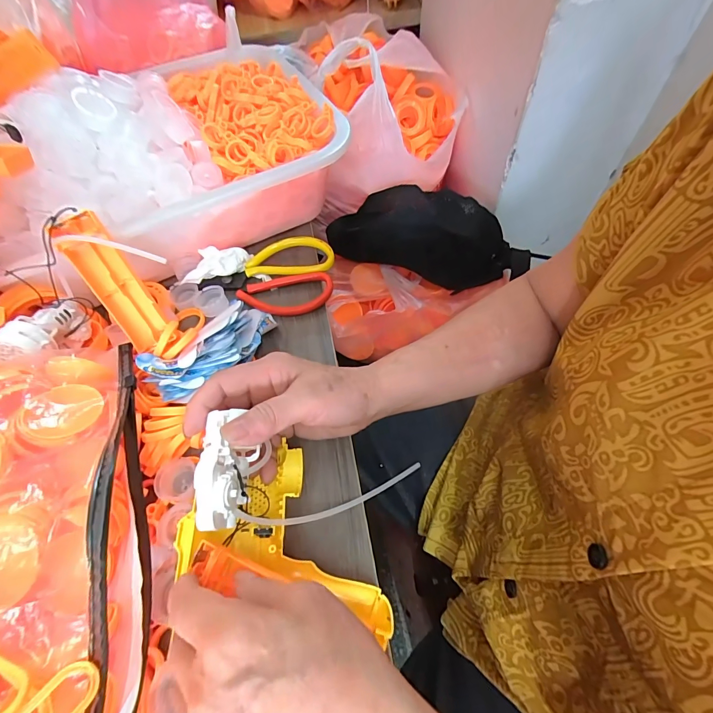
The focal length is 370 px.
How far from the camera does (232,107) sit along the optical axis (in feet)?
1.217

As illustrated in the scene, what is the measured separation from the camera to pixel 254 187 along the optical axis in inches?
12.44

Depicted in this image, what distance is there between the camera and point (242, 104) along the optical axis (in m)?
0.362

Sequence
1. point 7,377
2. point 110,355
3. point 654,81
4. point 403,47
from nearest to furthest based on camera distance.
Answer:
point 7,377 < point 110,355 < point 654,81 < point 403,47

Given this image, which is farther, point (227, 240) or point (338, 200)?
point (338, 200)

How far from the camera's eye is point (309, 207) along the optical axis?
0.392 m

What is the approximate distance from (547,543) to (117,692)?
10.17 inches

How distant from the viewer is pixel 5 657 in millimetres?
164

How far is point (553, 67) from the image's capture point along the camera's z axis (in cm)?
40.1

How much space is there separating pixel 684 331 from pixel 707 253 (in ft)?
0.132

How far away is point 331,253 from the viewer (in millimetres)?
363

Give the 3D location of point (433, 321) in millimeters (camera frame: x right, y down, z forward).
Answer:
(106, -48, 502)

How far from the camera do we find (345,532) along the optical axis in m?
0.247

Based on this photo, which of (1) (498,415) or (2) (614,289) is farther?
(1) (498,415)

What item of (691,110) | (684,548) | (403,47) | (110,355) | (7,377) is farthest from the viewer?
(403,47)

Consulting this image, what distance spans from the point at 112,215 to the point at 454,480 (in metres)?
0.395

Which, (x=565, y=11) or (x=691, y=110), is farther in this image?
(x=565, y=11)

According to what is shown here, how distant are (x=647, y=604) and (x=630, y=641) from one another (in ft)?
0.105

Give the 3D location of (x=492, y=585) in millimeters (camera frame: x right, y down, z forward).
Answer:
(106, 177, 283)

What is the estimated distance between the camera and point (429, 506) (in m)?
0.387

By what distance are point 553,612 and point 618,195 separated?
0.874 ft

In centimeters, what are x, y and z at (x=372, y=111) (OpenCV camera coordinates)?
(2.2, -32.8, 49.1)

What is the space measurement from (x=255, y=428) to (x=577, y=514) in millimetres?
199
